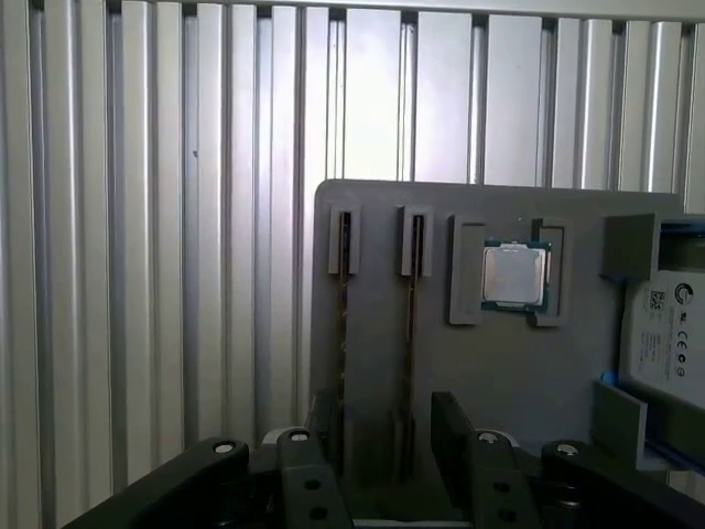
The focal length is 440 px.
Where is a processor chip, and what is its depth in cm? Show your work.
Pixel: (514, 267)
Edges: (514, 310), (517, 242)
Size in the image = √((517 − 514)² + (310 − 242)²) = 68 px
True size ≈ 3.6 cm
Distance from the camera = focal length × true size ÷ size in the image = 440 × 3.6 ÷ 68 = 23.3 cm
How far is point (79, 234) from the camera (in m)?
0.24
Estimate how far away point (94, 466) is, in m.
0.25
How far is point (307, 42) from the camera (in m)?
0.24
